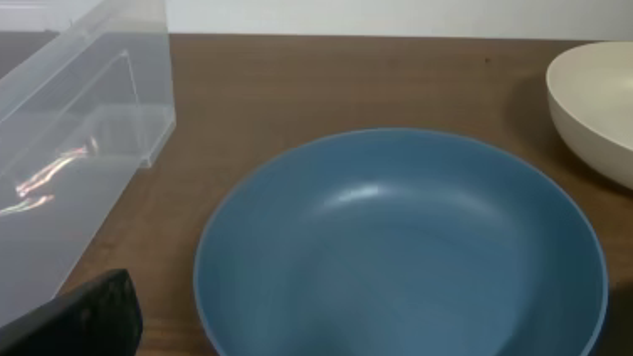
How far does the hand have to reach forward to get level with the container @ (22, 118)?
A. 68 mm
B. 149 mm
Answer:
B.
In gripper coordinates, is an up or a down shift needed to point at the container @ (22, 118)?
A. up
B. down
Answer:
B.
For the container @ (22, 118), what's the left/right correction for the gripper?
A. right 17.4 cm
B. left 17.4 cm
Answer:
B.
